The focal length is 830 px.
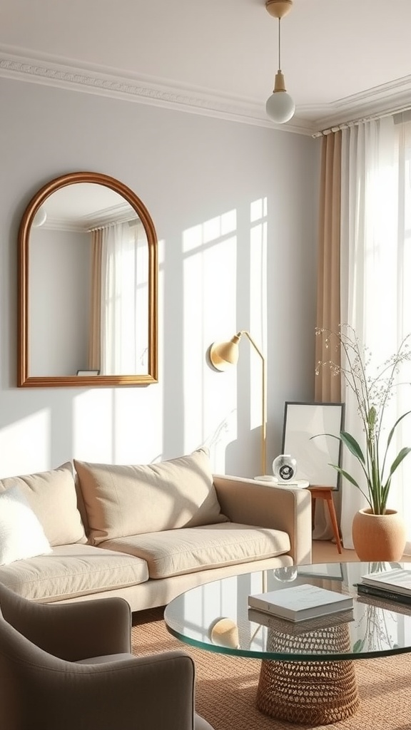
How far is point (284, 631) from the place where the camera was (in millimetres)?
2598

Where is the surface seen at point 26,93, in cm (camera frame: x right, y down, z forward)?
(-96, -146, 443)

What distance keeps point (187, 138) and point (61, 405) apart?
1826mm

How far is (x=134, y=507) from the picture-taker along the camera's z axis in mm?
4270

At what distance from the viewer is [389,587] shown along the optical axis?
295 cm

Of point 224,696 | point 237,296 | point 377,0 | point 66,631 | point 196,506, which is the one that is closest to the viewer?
point 66,631

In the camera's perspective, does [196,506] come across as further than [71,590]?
Yes

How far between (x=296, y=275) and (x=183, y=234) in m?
0.99

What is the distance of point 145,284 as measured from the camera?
4.88 m

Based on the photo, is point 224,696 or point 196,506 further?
point 196,506

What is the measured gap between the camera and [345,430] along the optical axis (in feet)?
17.7

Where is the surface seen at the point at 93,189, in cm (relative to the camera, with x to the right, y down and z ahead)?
(-64, -99, 468)

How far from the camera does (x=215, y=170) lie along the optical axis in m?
5.21

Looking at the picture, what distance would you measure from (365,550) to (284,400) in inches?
52.2

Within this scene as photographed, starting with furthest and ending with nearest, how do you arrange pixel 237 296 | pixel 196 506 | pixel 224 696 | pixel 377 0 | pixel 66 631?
1. pixel 237 296
2. pixel 196 506
3. pixel 377 0
4. pixel 224 696
5. pixel 66 631

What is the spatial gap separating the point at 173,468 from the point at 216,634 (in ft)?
6.63

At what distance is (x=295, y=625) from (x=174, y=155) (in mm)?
3204

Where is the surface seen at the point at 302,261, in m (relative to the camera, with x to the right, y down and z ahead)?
(0.67, -0.72, 5.70)

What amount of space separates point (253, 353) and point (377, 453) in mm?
1127

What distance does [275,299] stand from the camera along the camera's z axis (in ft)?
18.2

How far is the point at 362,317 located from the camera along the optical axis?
533cm

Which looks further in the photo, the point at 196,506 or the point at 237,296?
the point at 237,296

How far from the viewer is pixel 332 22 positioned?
392cm
